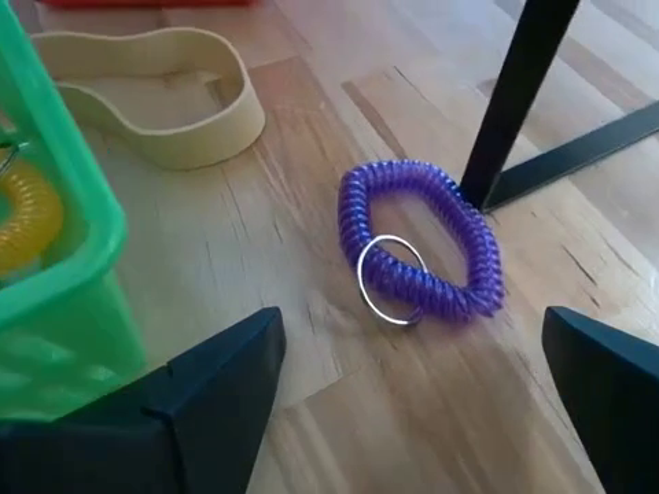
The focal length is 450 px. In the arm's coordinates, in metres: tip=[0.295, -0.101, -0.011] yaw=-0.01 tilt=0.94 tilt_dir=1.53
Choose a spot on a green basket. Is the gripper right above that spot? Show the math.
Green basket: pixel (26, 297)
Going straight down, the gripper lands at: (419, 333)
Error right in the picture ≈ -0.056 m
Error up in the picture ≈ -0.021 m (measured in the arm's xy plane; from this camera angle, the point appears above the landing spot)
Picture right, in the arm's axes = (cos(yaw), sin(yaw)) = (cos(-0.01), sin(-0.01)) = (1.000, -0.010)
Picture up, in the arm's axes = (-sin(yaw), cos(yaw)) = (0.010, 1.000)
Move = error right × picture right + error up × picture up = -0.056 × (1.000, -0.010) + (-0.021) × (0.010, 1.000) = (-0.056, -0.020) m
Target = tip + move = (0.295, -0.101) + (-0.056, -0.020) = (0.239, -0.121) m
Length of the move = √((-0.056)² + (-0.020)²) = 0.059 m
Lined up (within 0.02 m)? 0.059 ≥ 0.02, so no
